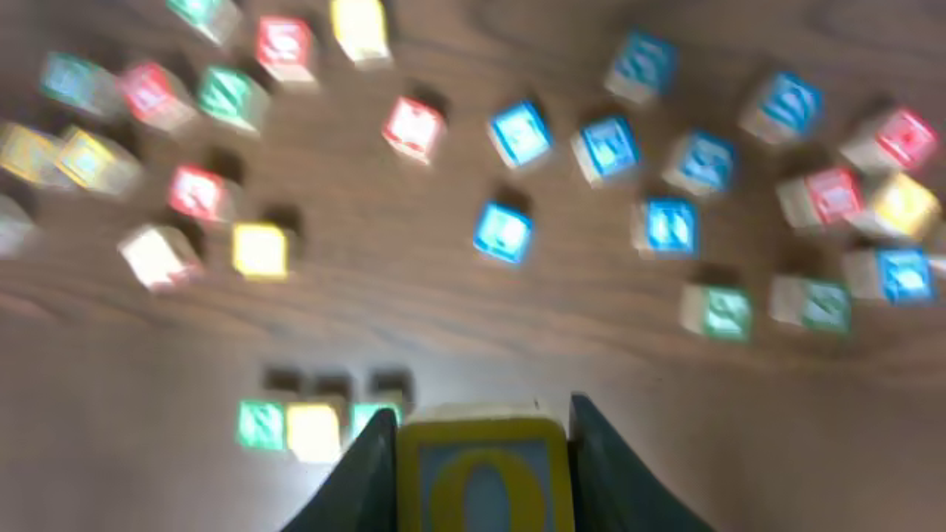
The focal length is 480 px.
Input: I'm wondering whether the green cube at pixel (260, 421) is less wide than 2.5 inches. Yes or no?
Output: Yes.
